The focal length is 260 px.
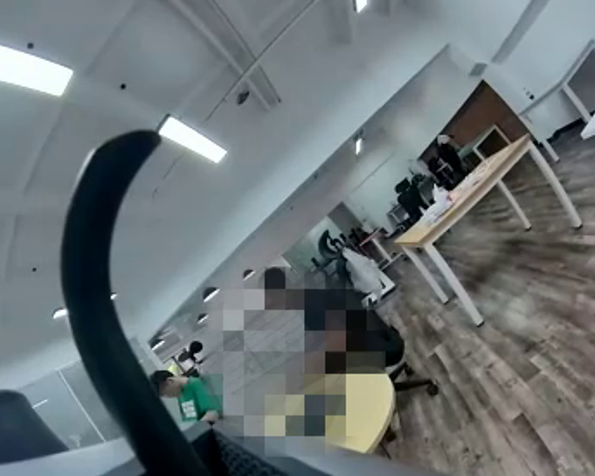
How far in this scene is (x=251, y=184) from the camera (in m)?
4.438

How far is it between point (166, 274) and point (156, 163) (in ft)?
7.566

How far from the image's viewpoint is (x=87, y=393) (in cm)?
291.2

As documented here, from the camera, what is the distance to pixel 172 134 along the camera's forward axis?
2277 millimetres

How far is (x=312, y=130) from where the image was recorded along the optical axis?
168.06 inches

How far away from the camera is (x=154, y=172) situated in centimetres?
358.8

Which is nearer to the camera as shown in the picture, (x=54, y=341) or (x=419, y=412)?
(x=419, y=412)

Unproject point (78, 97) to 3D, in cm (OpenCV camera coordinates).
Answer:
(-198.2, -154.2, 192.2)

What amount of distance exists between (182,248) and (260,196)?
70.14 inches

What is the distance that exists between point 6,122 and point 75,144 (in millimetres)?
835

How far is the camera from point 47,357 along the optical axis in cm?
279.8

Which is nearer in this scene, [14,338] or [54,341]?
[14,338]

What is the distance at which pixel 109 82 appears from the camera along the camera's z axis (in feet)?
6.878

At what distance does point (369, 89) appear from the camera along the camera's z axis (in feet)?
13.478

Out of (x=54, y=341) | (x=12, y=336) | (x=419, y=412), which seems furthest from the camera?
(x=54, y=341)

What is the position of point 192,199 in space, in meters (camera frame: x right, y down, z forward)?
(-1.846, -0.750, 4.546)

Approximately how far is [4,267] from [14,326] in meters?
1.511

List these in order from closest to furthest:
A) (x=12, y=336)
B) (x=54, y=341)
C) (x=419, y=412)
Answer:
(x=419, y=412)
(x=12, y=336)
(x=54, y=341)

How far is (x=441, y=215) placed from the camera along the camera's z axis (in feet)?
6.406

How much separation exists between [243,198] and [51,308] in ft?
13.930

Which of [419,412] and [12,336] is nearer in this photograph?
[419,412]

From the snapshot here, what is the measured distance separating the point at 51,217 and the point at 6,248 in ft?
2.551

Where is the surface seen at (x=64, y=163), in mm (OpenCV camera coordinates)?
(-2555, -1031, 2259)
